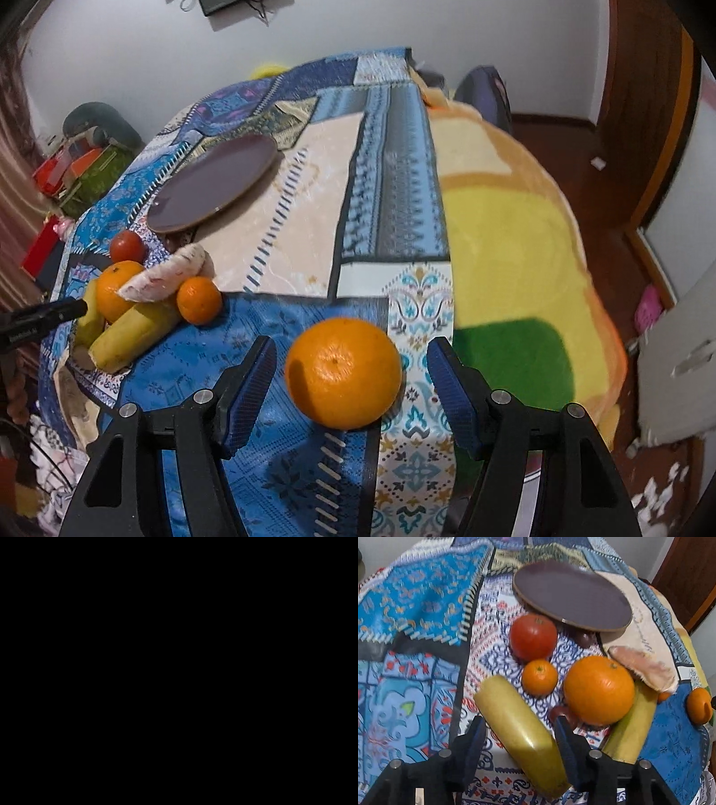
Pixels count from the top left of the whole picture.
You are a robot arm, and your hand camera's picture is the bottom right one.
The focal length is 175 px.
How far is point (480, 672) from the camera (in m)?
0.174
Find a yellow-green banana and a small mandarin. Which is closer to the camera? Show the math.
Yellow-green banana: at (520, 734), depth ≈ 11.7 cm
Small mandarin: at (539, 677), depth ≈ 15.3 cm
Comparison: 11.7 < 15.3
Answer: yellow-green banana
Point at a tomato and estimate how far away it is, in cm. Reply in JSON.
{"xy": [533, 636], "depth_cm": 15.7}
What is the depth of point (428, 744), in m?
0.132
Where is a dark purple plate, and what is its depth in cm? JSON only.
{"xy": [571, 596], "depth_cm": 24.5}
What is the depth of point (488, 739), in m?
0.130
